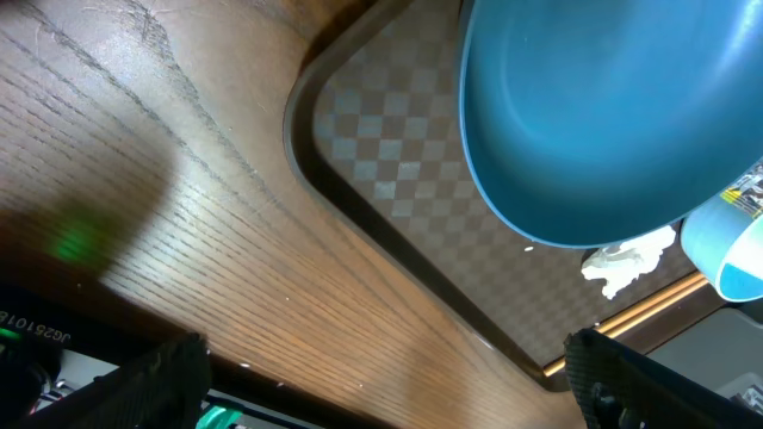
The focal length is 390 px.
Does moving the light-blue cup @ (721, 234) to the image centre require increasing its x-coordinate?
Answer:
No
Of the two upright gridlines in a rule-of-thirds overlay, which one, right or left, is more distant from the wider light-blue dish @ (610, 85)?
Answer:
Left
